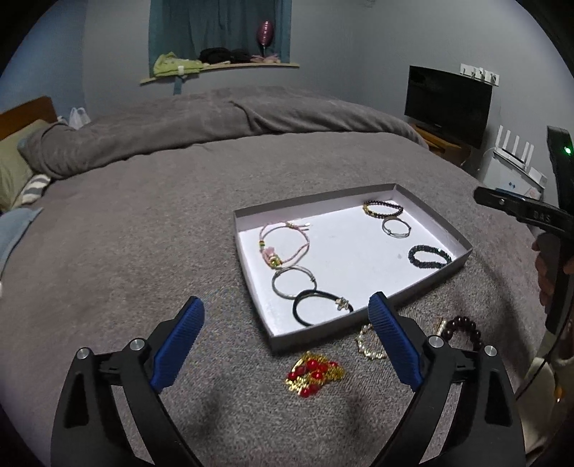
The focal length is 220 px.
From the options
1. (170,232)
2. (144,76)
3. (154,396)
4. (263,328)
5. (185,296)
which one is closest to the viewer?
(154,396)

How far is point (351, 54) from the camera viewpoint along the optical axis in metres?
1.810

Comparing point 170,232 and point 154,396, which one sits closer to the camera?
point 154,396

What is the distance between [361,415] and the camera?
5.15 inches

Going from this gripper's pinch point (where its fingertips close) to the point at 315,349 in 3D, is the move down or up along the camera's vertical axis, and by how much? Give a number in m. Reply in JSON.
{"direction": "down", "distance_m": 0.065}

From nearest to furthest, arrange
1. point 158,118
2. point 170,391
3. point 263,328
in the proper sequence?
point 170,391, point 263,328, point 158,118

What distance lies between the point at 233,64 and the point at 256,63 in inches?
8.94

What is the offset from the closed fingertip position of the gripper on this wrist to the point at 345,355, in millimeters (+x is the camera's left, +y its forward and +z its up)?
(-52, 41, -69)

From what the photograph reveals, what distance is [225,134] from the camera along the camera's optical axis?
0.664 metres

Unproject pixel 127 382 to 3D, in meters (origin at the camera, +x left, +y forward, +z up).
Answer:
(0.051, 0.045, -0.046)

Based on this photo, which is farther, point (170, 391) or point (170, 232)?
point (170, 232)

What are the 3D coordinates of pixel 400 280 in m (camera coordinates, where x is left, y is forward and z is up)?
(-0.134, 0.235, -0.051)

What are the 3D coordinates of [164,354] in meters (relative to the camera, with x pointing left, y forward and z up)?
(0.046, 0.066, -0.044)

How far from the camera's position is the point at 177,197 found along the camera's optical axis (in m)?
0.394

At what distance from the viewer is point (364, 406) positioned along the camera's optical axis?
13.6cm

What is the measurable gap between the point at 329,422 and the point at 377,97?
251.0 centimetres

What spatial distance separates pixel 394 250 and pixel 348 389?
193 mm

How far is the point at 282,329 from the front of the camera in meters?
0.193

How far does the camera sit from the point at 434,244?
284 millimetres

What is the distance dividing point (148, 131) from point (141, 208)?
1.445ft

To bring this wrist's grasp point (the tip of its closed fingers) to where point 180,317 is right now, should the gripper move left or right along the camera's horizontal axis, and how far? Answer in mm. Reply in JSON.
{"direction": "left", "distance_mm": 49}

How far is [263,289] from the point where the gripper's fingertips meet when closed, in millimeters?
105

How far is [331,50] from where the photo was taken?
5.743 ft

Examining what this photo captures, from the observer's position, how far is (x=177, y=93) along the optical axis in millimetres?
1588

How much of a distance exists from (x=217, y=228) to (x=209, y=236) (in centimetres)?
2.1

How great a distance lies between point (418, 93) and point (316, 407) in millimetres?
1852

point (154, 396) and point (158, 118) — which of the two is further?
point (158, 118)
